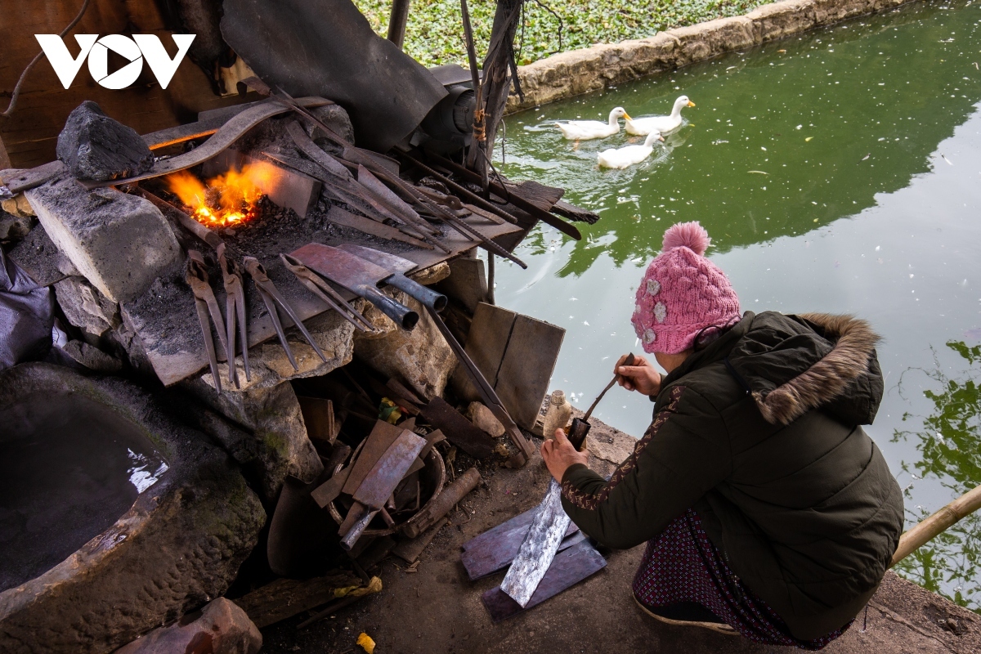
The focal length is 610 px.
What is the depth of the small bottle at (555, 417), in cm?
377.3
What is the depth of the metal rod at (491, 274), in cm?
421.5
